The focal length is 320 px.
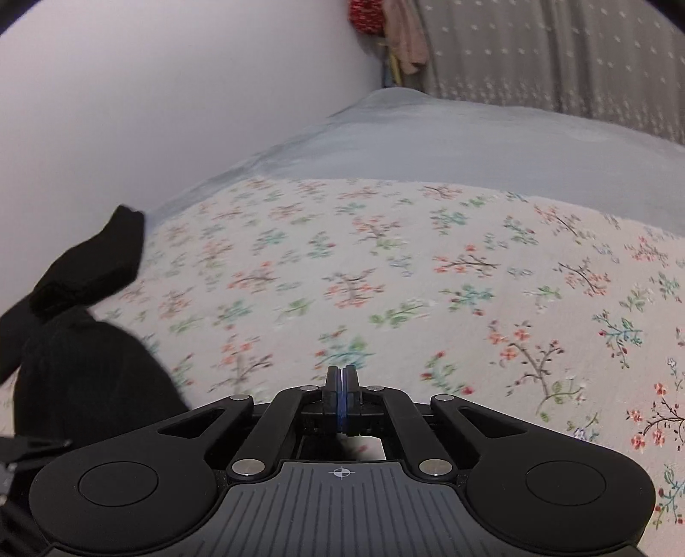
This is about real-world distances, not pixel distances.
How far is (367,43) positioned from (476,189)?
2.089 metres

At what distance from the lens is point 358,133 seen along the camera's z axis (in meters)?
0.764

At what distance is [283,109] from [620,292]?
1.655 meters

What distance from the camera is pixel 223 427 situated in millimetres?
72

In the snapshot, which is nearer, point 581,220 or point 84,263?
point 581,220

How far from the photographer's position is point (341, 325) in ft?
0.807

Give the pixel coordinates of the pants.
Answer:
(81, 334)

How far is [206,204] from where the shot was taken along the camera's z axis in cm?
59.4

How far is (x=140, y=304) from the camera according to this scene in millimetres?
361

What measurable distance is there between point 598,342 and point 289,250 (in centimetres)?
31.2

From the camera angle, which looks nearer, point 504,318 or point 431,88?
point 504,318

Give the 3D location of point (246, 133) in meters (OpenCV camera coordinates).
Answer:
(-0.453, -0.777, 1.310)

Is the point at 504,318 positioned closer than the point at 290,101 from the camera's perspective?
Yes

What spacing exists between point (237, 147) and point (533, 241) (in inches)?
54.73

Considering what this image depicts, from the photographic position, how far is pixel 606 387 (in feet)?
0.474

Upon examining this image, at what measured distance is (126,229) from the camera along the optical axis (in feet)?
1.735

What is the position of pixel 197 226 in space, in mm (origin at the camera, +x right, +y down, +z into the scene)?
(-253, -129, 508)

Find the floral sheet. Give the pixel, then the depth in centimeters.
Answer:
(428, 279), 26.3 centimeters

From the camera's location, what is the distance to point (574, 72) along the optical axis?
103.9 centimetres

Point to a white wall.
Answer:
(149,107)
